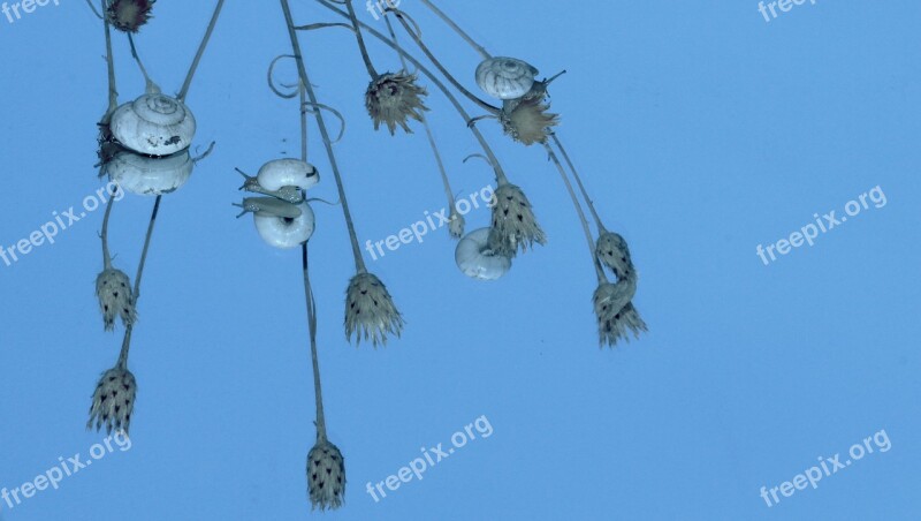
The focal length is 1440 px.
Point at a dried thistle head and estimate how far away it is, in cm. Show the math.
Position in the image: (371, 310)
Edges: (357, 274), (385, 345)
Apparent size = sqrt((385 - 357)**2 + (345 - 274)**2) = 76 px
True size ~ 1.3 cm
Distance = focal length * true size / apparent size = 1440 * 1.3 / 76 = 24.6 cm
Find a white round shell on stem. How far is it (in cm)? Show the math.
Position in the image: (153, 125)
Edges: (109, 122), (195, 127)
Apparent size = sqrt((195 - 109)**2 + (127 - 122)**2) = 86 px
True size ~ 1.5 cm
Distance = focal length * true size / apparent size = 1440 * 1.5 / 86 = 25.1 cm
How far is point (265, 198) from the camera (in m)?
0.263
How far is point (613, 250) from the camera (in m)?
0.261
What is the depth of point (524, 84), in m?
0.261
